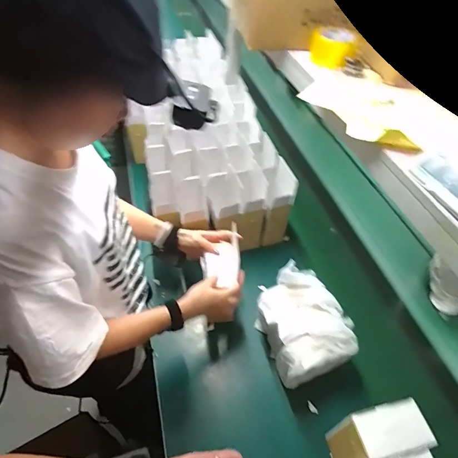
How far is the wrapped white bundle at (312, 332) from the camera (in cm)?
75.3
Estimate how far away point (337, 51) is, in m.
0.730
